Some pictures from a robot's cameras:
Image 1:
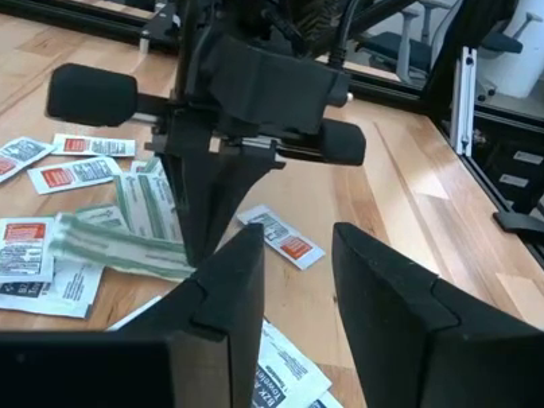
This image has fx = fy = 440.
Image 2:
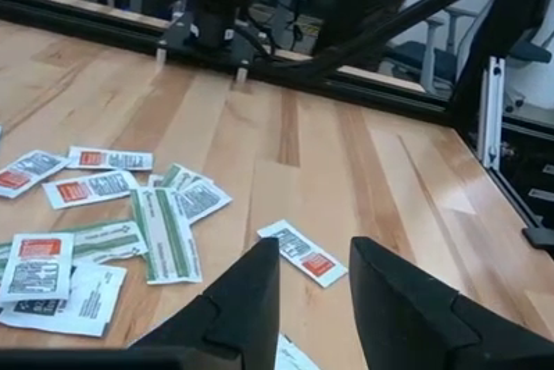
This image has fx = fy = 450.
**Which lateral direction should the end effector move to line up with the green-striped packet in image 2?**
left

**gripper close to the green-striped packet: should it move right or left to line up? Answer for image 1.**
left

